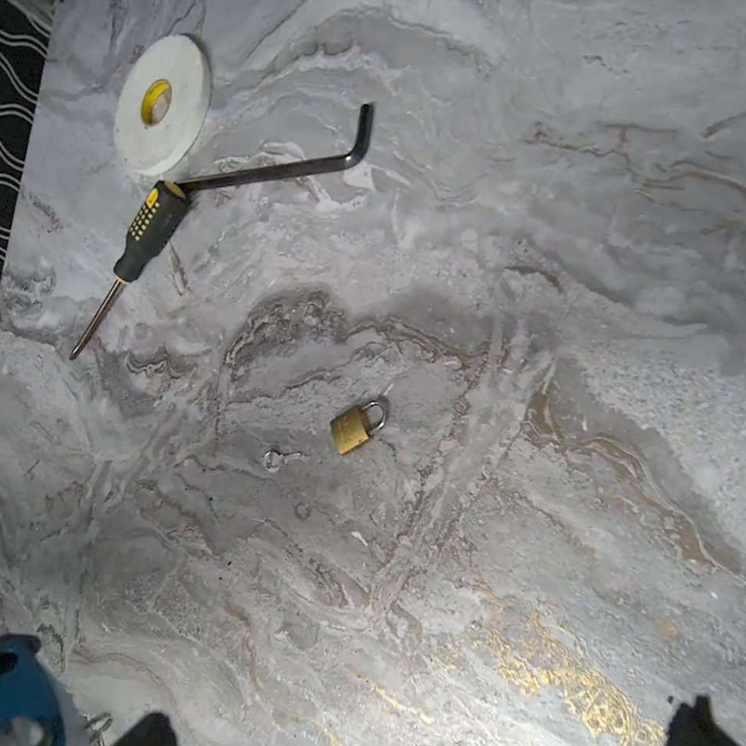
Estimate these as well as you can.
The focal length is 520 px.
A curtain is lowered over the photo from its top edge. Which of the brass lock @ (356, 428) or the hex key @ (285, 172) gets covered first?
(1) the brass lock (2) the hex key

2

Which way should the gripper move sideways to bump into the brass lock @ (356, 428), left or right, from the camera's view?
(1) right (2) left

2

